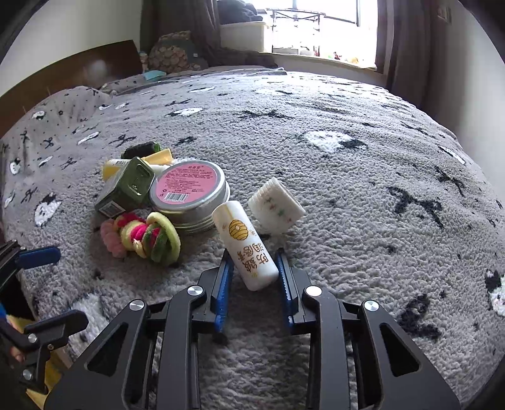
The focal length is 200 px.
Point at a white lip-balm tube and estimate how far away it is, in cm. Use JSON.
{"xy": [244, 244], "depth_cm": 10.4}
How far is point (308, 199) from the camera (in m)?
0.16
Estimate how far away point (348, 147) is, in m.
0.23
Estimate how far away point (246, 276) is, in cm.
9.9
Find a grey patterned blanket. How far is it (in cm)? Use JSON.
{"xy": [347, 158], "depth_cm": 21.0}
